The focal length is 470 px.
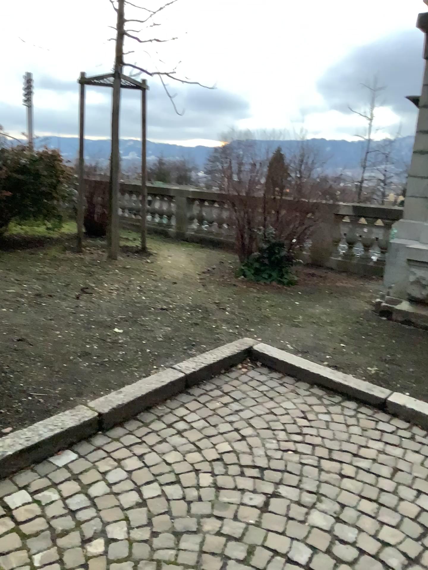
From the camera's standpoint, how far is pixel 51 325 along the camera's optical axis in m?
3.70

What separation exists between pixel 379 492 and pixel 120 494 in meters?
1.22

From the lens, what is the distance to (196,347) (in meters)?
3.61

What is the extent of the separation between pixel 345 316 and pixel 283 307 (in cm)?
60

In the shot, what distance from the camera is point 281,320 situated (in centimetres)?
433

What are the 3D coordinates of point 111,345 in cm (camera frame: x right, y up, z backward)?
(-75, -49, -348)

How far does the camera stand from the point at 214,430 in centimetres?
271

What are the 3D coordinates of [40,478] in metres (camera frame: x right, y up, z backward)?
(-0.80, -0.93, -2.19)

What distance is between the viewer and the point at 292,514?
2.08m

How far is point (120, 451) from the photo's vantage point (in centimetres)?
244

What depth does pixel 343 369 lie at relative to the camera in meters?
3.40

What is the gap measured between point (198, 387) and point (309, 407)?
744mm

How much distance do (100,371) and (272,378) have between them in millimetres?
1209

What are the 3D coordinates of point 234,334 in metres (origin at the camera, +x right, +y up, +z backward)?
(0.17, -0.46, -3.94)

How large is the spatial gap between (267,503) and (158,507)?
0.49 metres

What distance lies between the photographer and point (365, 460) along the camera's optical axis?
2490 mm

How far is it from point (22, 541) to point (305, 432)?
1564 mm

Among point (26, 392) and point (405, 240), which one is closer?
point (26, 392)

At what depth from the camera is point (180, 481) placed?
225cm
